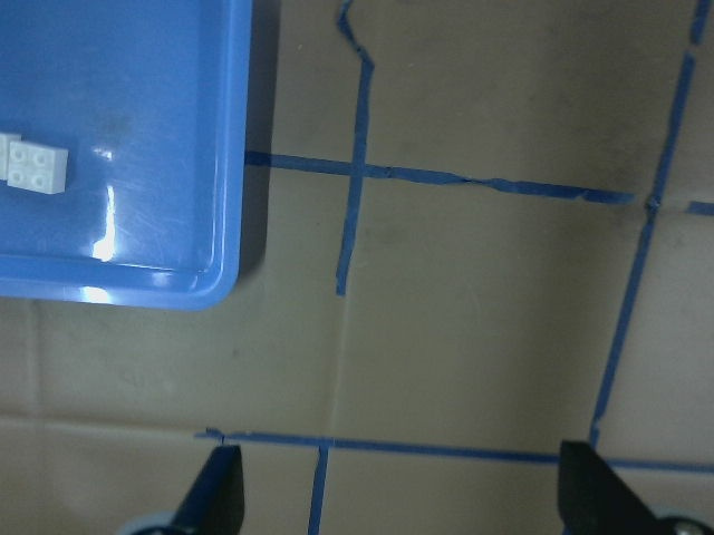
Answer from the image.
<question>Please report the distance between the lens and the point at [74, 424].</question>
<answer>44.6 centimetres</answer>
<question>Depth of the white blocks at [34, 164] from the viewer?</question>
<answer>37.1 centimetres</answer>
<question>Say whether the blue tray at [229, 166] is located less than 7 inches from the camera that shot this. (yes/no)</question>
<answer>No</answer>
